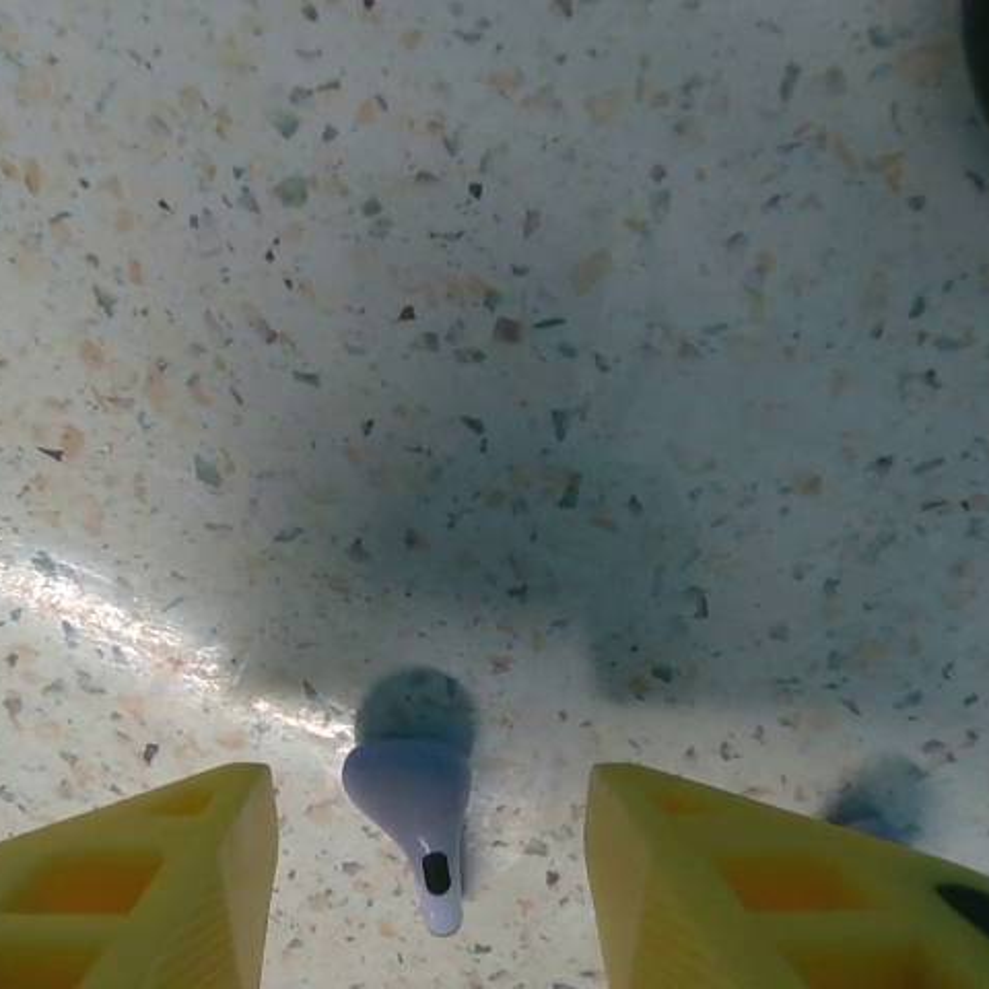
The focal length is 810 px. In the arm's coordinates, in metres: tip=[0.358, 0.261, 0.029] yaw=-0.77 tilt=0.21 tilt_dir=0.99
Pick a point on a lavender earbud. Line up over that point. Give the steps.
Lavender earbud: at (415, 794)
Going straight down, the gripper lands at: (431, 766)
Gap right in the picture ≈ -0.001 m
Gap up in the picture ≈ -0.003 m
Picture right, in the arm's axes = (cos(yaw), sin(yaw)) = (cos(-0.77), sin(-0.77)) = (0.718, -0.696)
Picture up, in the arm's axes = (-sin(yaw), cos(yaw)) = (0.696, 0.718)
Move = gap right × picture right + gap up × picture up = -0.001 × (0.718, -0.696) + (-0.003) × (0.696, 0.718) = (-0.003, -0.001) m
Goal = tip + move = (0.358, 0.261) + (-0.003, -0.001) = (0.355, 0.260) m
Length of the move = √((-0.003)² + (-0.001)²) = 0.003 m
Lined up before the move (within 0.02 m)? 0.003 < 0.02, so yes
